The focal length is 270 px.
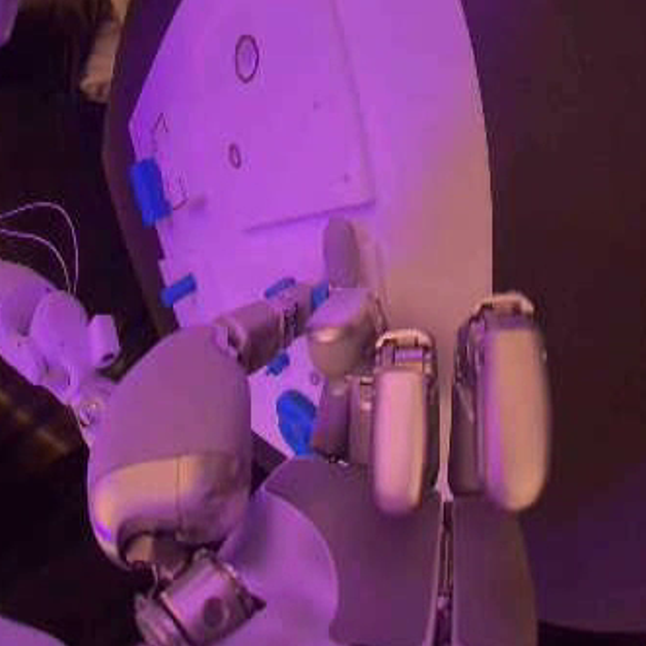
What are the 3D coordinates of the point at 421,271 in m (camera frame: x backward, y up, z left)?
(-0.118, 0.019, -0.046)

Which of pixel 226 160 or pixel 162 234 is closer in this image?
pixel 226 160

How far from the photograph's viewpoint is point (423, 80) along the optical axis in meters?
0.082

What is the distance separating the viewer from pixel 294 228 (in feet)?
0.494

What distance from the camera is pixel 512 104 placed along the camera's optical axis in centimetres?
6.8

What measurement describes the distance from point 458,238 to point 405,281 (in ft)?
0.102

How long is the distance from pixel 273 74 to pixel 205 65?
0.073 m

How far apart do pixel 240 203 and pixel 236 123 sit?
4.3 centimetres

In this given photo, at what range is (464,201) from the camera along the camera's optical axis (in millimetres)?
94

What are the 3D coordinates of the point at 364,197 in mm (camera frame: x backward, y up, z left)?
(-114, 45, -19)

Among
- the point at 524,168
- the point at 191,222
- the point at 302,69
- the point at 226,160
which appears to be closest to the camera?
the point at 524,168

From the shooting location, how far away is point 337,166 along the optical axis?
0.375 feet

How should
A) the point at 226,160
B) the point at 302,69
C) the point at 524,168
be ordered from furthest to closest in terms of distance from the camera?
the point at 226,160, the point at 302,69, the point at 524,168

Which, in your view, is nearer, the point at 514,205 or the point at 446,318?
the point at 514,205

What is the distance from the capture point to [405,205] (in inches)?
4.30

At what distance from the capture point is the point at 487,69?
0.067 metres

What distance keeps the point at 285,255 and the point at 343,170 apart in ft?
0.214

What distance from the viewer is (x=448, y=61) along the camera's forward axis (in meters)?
0.074

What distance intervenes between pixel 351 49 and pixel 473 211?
0.250 feet

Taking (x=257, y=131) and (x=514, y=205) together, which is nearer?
(x=514, y=205)

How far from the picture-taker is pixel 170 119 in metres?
0.166

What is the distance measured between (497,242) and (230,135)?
6.22 inches

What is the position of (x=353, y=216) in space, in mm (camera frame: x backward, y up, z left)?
(-127, 42, -15)
